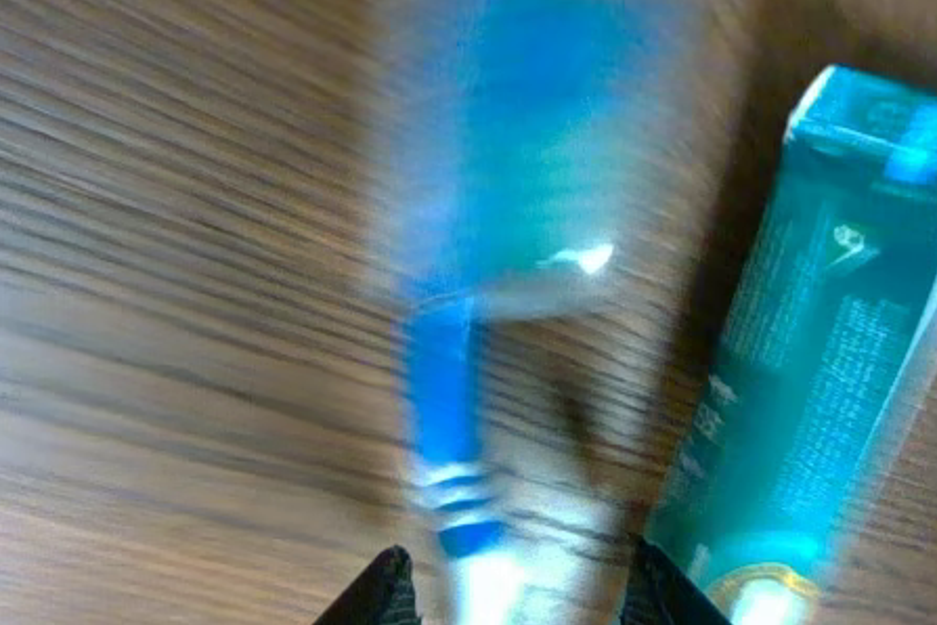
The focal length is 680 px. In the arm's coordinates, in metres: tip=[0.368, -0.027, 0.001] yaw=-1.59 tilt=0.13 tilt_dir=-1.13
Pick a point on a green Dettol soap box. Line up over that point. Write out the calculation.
Green Dettol soap box: pixel (908, 168)
Going straight down, the gripper lands at: (511, 526)
Offset right in the picture ~ 0.043 m
Offset up in the picture ~ 0.057 m
Picture right, in the arm's axes = (cos(yaw), sin(yaw)) = (cos(-1.59), sin(-1.59)) = (-0.019, -1.000)
Picture up, in the arm's axes = (-sin(yaw), cos(yaw)) = (1.000, -0.019)
Move = offset right * picture right + offset up * picture up = 0.043 * (-0.019, -1.000) + 0.057 * (1.000, -0.019) = (0.056, -0.044) m
Target = tip + move = (0.368, -0.027) + (0.056, -0.044) = (0.424, -0.071) m
Distance to move = sqrt(0.056**2 + (-0.044)**2) = 0.071 m
Lined up before moving (within 0.02 m)? 0.071 >= 0.02, so no
